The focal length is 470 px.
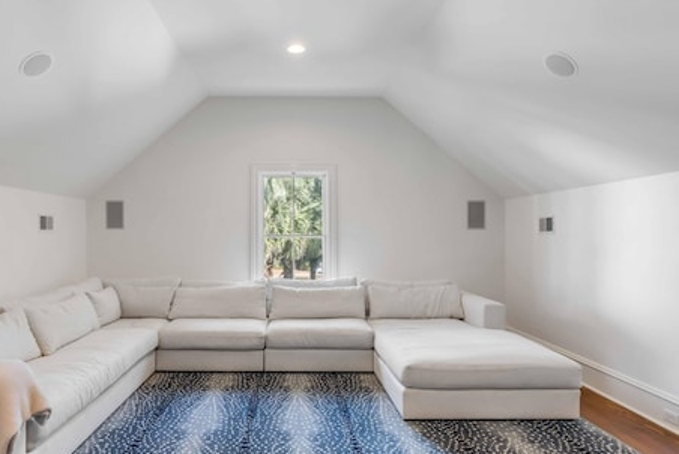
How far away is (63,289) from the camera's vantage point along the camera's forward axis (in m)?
3.98

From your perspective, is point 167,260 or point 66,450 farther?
point 167,260

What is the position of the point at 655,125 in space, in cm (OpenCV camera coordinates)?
(182, -59, 287)

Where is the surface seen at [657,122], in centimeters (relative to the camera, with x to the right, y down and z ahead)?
(181, -60, 284)

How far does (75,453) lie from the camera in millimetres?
2505

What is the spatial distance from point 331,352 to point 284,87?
272cm

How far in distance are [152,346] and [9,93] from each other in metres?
2.18

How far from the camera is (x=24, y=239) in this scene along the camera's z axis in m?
3.85

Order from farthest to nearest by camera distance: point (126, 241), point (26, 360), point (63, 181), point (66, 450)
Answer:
point (126, 241) > point (63, 181) > point (26, 360) > point (66, 450)

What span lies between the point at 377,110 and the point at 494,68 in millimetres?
2167

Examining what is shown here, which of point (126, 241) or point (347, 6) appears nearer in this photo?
point (347, 6)

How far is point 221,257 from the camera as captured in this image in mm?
5180

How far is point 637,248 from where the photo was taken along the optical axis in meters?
3.51

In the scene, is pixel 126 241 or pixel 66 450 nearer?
pixel 66 450

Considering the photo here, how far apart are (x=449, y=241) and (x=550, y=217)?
3.74 ft

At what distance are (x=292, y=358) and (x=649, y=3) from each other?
3.35 m

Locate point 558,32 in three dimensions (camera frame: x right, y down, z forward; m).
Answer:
(1.18, -1.06, 2.65)

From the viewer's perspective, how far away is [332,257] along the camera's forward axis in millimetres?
5312

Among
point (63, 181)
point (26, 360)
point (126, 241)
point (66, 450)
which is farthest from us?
point (126, 241)

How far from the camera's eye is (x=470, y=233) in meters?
5.48

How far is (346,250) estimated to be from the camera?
210 inches

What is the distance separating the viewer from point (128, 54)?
324 centimetres

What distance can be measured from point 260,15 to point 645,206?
118 inches
